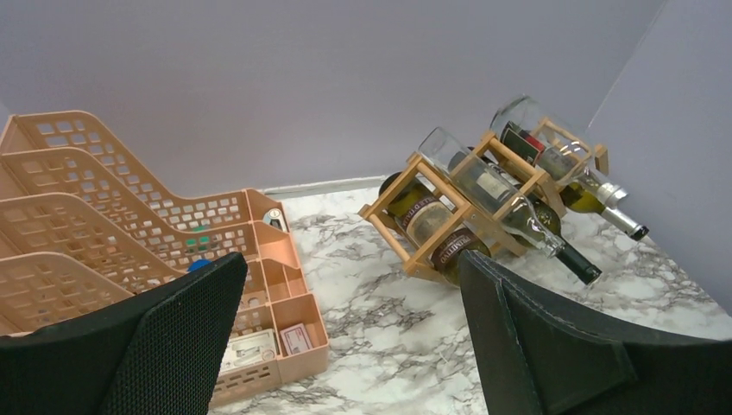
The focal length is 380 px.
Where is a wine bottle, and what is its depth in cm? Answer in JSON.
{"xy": [588, 186], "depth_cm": 56.3}
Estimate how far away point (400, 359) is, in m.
0.58
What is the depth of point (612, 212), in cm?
62.4
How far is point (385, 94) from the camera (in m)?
0.73
